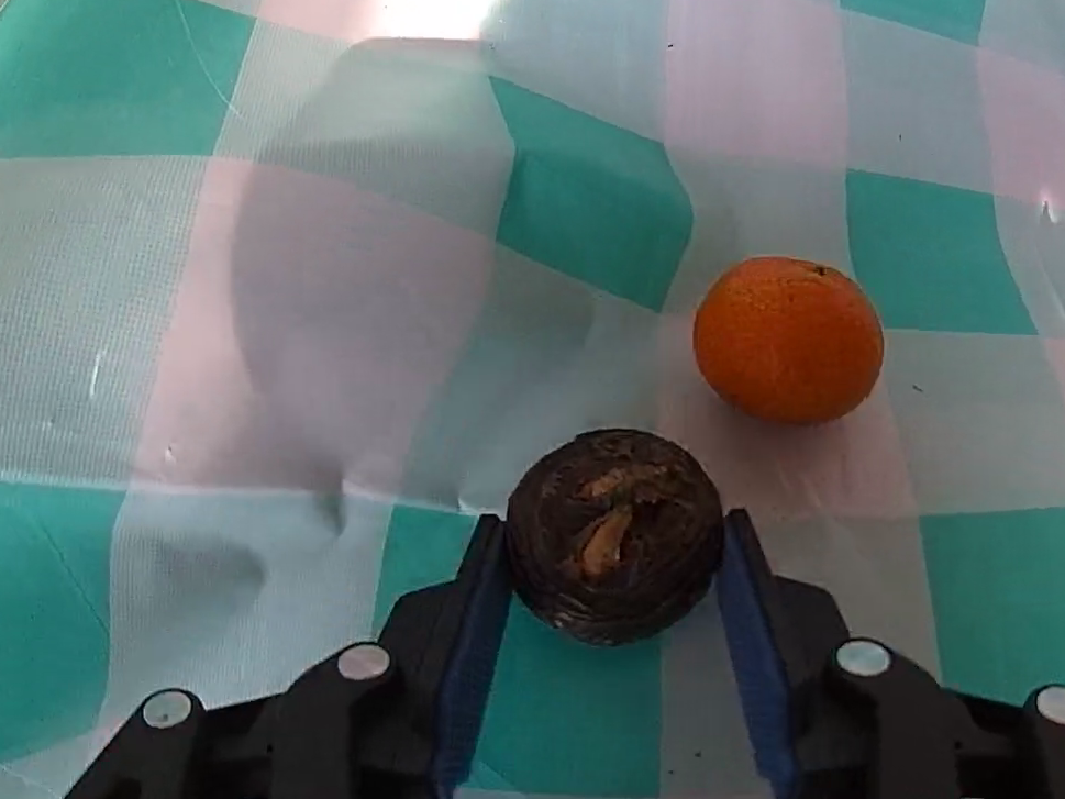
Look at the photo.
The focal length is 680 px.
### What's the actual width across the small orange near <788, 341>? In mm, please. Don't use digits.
forty-three millimetres

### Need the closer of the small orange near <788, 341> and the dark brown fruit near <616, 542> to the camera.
the dark brown fruit

